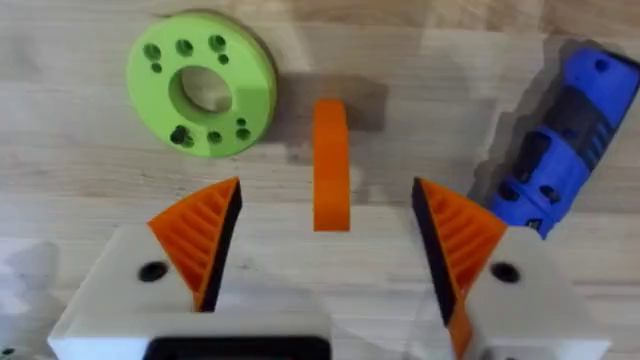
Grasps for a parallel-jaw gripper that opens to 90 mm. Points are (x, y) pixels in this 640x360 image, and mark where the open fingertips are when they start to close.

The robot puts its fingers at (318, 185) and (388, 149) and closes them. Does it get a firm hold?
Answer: No

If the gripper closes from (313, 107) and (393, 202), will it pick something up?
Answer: No

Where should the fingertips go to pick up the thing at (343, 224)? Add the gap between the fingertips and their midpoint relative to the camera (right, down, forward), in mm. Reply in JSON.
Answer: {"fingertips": [[293, 170], [365, 170]], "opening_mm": 41, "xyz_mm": [3, -2, 206]}

